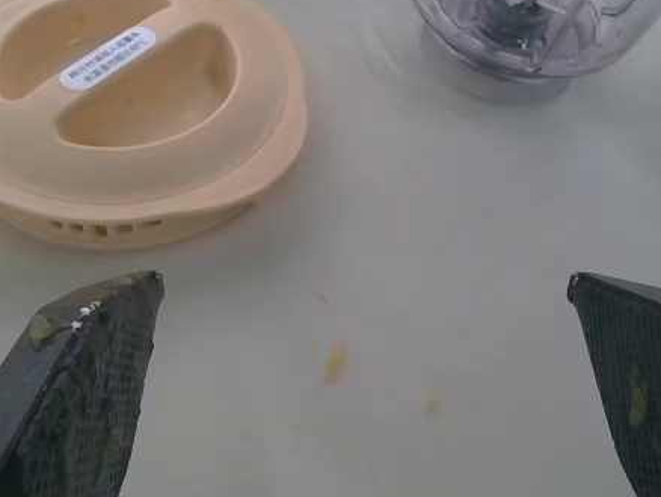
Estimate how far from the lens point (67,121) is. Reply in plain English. About 188 millimeters.
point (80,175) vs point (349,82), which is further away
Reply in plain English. point (349,82)
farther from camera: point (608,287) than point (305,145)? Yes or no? No.
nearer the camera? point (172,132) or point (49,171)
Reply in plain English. Point (49,171), I think.
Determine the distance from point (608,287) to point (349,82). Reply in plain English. Looks like 187 millimeters.
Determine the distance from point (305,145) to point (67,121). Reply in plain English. Around 87 millimeters, point to point.
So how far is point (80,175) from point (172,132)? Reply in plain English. It comes to 44 millimeters.
